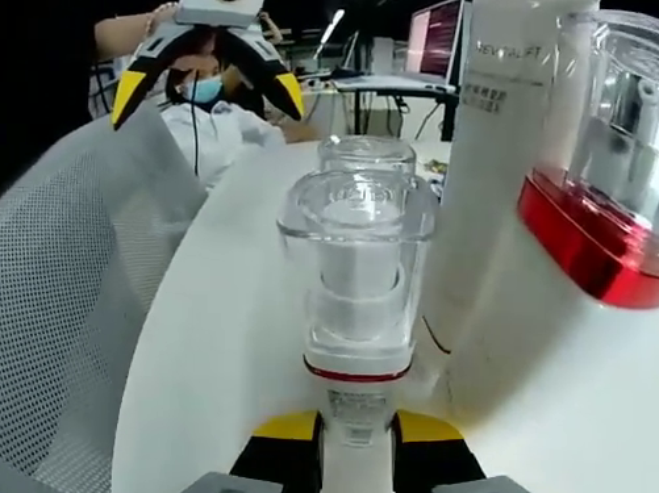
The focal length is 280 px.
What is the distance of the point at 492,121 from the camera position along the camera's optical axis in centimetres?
7.1

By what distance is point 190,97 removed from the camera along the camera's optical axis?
0.763m

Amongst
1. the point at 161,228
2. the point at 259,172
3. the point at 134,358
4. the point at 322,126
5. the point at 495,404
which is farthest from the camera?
the point at 322,126

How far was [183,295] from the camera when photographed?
0.682 feet

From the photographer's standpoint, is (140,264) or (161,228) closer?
(140,264)

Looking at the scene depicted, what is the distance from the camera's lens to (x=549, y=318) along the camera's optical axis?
3.9 cm

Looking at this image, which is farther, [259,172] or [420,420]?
[259,172]

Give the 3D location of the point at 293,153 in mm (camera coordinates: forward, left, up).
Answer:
(502, 69, 177)

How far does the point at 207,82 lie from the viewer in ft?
2.502

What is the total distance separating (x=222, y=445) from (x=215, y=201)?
12.04 inches

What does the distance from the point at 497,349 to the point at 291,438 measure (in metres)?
0.070

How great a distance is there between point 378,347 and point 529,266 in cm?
4.0

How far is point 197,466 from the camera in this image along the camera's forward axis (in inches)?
3.93

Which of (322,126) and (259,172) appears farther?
(322,126)

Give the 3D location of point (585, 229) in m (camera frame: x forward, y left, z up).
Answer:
(0.032, -0.042, 0.005)

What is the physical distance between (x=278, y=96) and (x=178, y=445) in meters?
0.272

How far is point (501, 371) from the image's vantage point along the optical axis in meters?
0.053

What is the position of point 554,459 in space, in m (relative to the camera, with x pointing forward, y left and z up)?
(0.078, -0.121, -0.113)

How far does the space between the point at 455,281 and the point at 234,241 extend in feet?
0.721

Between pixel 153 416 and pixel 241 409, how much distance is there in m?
0.063

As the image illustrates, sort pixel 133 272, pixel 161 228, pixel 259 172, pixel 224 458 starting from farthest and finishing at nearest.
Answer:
pixel 259 172 → pixel 161 228 → pixel 133 272 → pixel 224 458

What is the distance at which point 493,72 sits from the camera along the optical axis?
66mm

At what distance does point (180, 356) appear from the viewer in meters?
0.159
